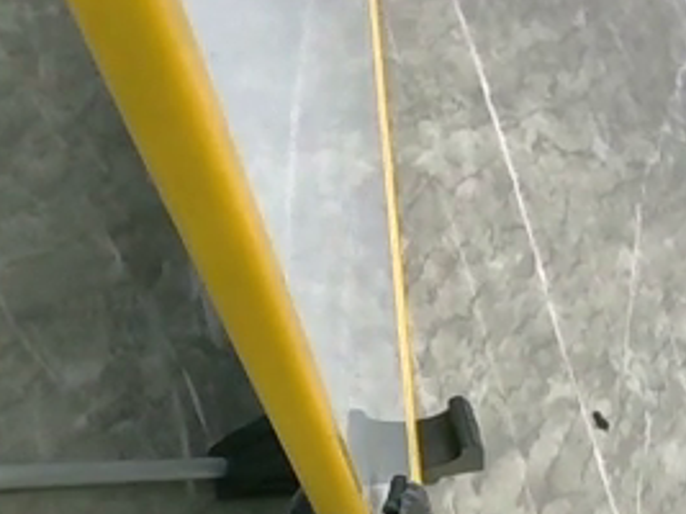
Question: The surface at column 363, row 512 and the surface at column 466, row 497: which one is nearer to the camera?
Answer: the surface at column 363, row 512

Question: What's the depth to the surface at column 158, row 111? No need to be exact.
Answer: 8 cm

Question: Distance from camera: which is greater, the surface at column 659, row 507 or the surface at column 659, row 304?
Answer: the surface at column 659, row 304

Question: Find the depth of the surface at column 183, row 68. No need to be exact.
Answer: 8 cm

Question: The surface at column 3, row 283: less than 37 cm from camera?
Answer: yes

